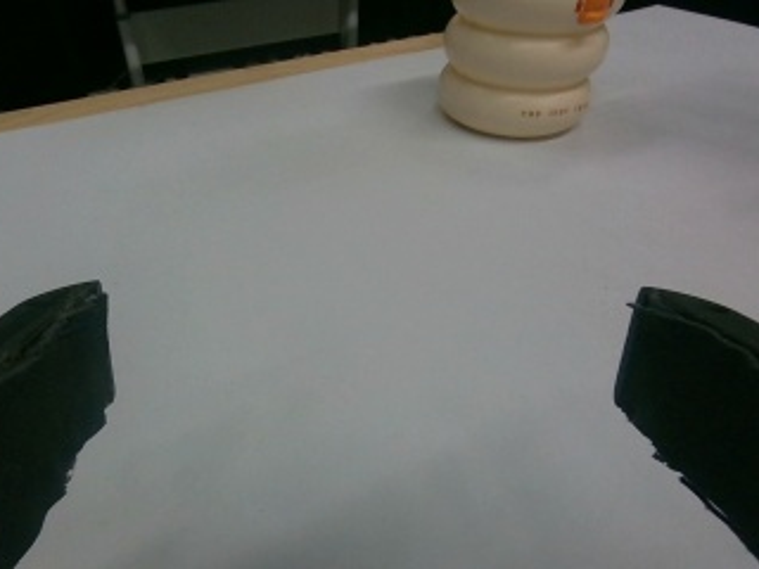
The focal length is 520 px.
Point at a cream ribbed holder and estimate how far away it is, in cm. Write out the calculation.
Pixel: (527, 46)
Edge pixels: (447, 68), (596, 68)
Apparent size = 596 - 447 = 149 px
Physical size ~ 9.1 cm
Distance = focal length * physical size / apparent size = 520 * 9.1 / 149 = 31.8 cm
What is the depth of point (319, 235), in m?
0.27
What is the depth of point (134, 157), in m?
0.33
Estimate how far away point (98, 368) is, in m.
0.08
